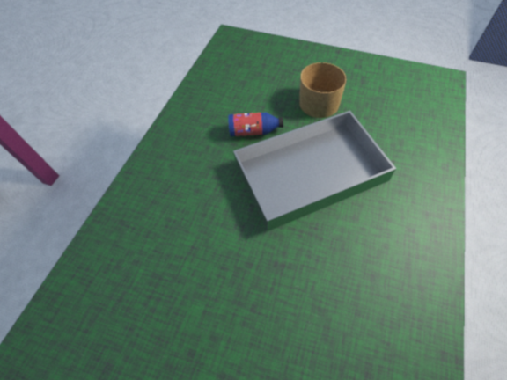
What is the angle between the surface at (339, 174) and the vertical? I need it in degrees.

Roughly 90 degrees.

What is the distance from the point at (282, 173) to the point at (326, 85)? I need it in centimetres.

Roughly 36.6 centimeters.

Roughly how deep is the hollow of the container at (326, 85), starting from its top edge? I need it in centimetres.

Roughly 10.0 centimeters.

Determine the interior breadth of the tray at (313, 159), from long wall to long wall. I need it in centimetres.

Roughly 21.6 centimeters.

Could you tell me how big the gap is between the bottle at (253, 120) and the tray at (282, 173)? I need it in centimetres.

Roughly 4.7 centimeters.

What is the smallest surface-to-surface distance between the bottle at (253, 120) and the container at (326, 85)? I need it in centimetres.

Roughly 9.0 centimeters.

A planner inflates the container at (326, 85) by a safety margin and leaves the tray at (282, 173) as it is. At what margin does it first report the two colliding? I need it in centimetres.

Roughly 4.8 centimeters.

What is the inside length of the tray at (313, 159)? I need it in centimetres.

Roughly 35.3 centimeters.

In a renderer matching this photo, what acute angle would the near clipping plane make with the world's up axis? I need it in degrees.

Roughly 59 degrees.

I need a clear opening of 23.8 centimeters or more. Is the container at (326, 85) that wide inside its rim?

No.

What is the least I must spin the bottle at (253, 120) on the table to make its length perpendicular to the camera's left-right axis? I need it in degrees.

Roughly 89 degrees.

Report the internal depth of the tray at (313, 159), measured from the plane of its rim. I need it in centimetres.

Roughly 5.4 centimeters.

